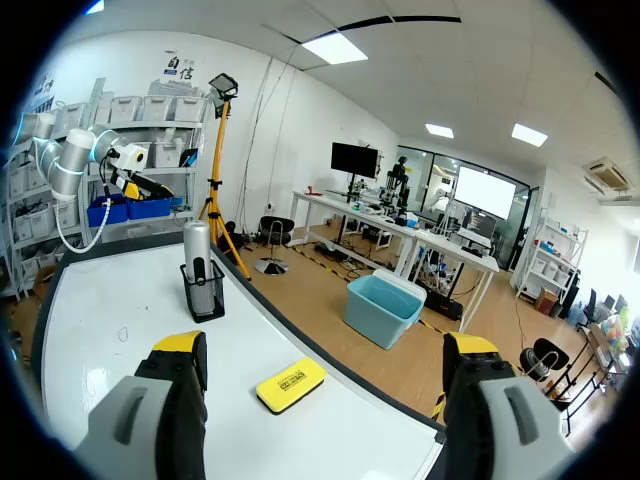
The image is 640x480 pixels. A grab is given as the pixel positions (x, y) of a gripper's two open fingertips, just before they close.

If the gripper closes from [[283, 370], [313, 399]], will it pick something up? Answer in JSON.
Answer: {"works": true}

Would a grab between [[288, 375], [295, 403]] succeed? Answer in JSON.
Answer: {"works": false, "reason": "too_narrow"}

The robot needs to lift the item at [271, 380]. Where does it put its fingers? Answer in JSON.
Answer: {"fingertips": [[264, 378], [297, 414]]}

